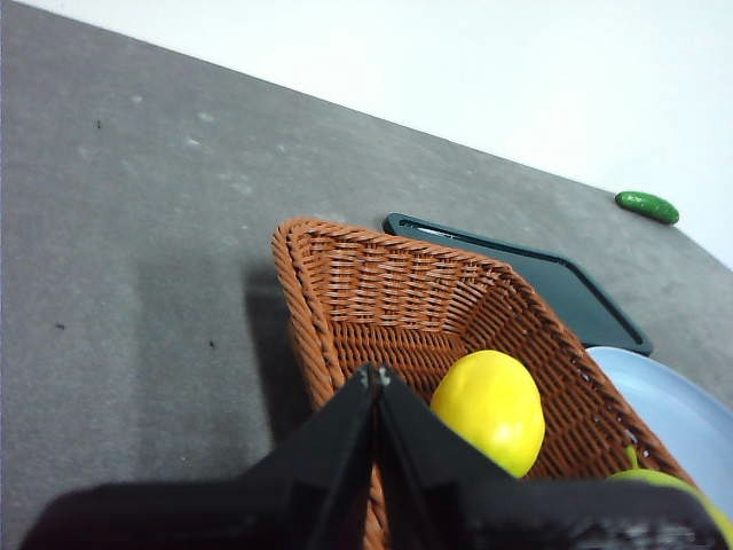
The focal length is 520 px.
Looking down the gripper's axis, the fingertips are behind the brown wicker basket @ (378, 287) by 0.21 m.
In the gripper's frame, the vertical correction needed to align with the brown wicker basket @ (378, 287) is 0.06 m down.
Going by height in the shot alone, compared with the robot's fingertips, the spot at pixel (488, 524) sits lower.
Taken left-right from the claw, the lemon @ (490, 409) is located 0.05 m to the right.
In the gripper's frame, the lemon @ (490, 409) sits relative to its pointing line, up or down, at 0.07 m down.
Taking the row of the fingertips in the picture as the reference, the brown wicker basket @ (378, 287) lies above it.
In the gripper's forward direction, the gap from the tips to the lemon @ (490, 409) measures 0.09 m.
